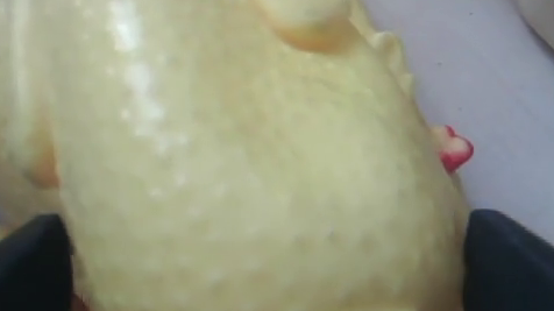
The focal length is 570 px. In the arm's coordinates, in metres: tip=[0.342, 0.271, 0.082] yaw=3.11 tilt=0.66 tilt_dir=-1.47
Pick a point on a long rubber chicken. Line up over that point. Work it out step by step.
Long rubber chicken: at (184, 71)
Spot straight below the gripper: (264, 252)
Offset right in the picture ≈ -0.011 m
Offset up in the picture ≈ 0.028 m
Picture right, in the arm's axes = (cos(yaw), sin(yaw)) = (cos(3.11), sin(3.11)) = (-1.000, 0.032)
Picture up, in the arm's axes = (-sin(yaw), cos(yaw)) = (-0.032, -1.000)
Move = offset right × picture right + offset up × picture up = -0.011 × (-1.000, 0.032) + 0.028 × (-0.032, -1.000) = (0.010, -0.028) m
Target = tip + move = (0.342, 0.271) + (0.010, -0.028) = (0.352, 0.243) m
Length of the move = √(0.010² + (-0.028)²) = 0.030 m
Already lined up (within 0.02 m)? 0.030 ≥ 0.02, so no
